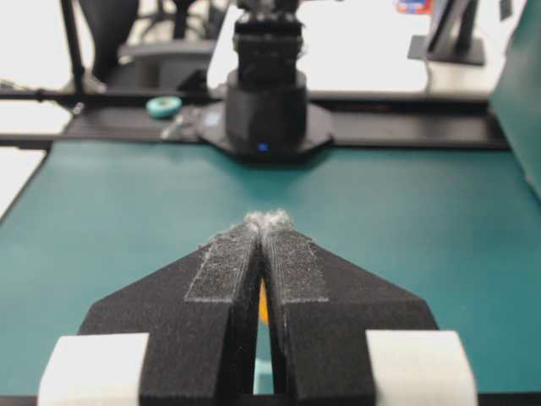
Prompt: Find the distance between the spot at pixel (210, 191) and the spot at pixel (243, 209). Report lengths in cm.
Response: 6.1

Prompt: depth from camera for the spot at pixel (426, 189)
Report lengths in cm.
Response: 74.4

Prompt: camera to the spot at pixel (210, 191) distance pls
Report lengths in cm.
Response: 72.3

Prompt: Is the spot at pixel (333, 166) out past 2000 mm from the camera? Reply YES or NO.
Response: NO

